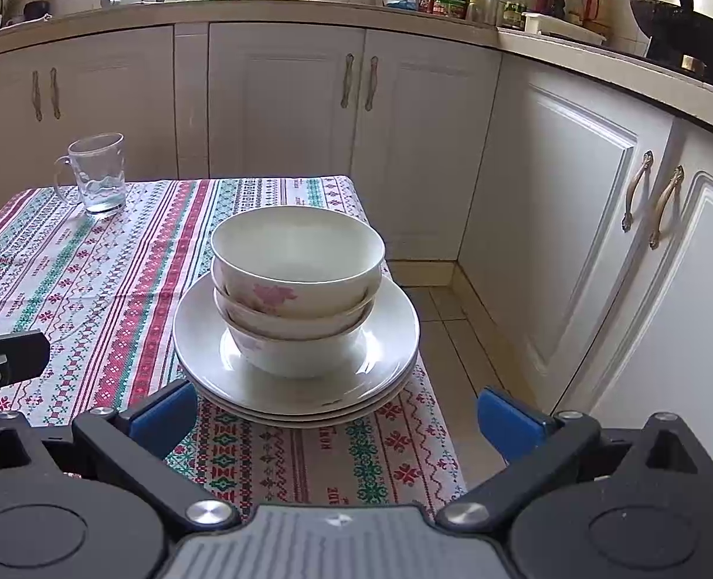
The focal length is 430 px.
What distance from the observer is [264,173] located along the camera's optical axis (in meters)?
1.116

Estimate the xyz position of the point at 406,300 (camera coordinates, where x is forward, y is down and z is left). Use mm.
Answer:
(340, 9, -39)

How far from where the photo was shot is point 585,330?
2.494 feet

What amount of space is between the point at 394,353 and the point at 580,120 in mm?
701

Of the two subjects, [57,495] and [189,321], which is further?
[189,321]

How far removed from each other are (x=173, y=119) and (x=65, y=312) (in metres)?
0.796

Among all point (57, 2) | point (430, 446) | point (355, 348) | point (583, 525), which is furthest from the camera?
point (57, 2)

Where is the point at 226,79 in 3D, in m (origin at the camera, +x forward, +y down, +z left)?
(0.950, -0.515, 0.315)

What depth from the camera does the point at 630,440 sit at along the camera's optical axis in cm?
7.8

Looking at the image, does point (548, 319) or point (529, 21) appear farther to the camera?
point (529, 21)

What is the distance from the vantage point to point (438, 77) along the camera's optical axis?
102.3 cm

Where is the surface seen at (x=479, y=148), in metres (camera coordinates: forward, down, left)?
(1.158, -0.396, -0.349)

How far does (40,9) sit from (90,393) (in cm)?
154.8

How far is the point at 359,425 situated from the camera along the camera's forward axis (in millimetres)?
296

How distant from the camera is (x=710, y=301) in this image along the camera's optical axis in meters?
0.476

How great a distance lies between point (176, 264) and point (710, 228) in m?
0.702

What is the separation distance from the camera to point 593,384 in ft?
2.432

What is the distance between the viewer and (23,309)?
0.347 m

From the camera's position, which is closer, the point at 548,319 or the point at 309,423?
the point at 309,423

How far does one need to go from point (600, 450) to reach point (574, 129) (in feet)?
2.800

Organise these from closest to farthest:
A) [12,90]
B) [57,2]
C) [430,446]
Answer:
[430,446], [12,90], [57,2]

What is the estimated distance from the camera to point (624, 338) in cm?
66.0

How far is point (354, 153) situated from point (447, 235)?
0.402 m
